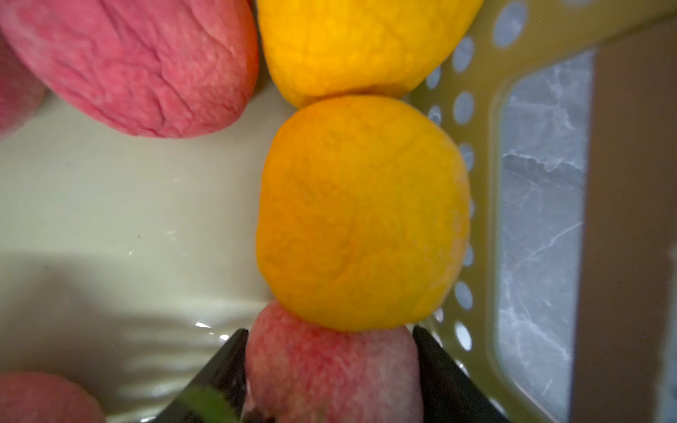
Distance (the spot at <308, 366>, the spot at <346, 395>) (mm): 12
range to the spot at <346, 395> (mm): 62
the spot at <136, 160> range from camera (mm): 95
